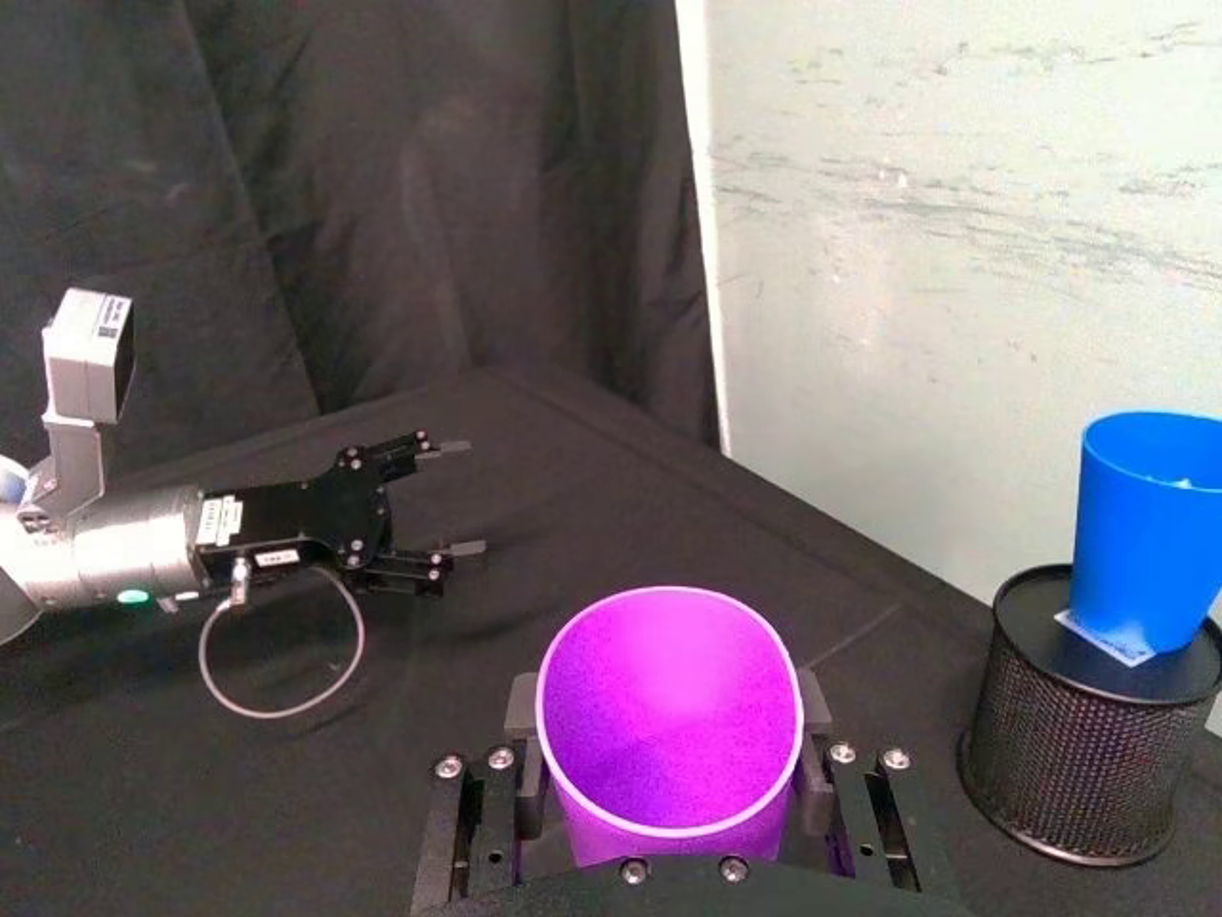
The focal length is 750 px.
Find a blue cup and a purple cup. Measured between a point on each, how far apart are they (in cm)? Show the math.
Blue cup: pixel (1148, 549), depth ≈ 27.0 cm
Purple cup: pixel (669, 702), depth ≈ 16.8 cm
Difference across the image ≈ 18.3 cm
Depth difference = 27.0 − 16.8 = 10.2 cm
Straight-line distance = √(difference across the image² + depth difference²) = √(18.3² + 10.2²) = 21.0 cm
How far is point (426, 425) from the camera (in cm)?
77.1
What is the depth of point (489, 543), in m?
0.58
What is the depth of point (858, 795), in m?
0.13
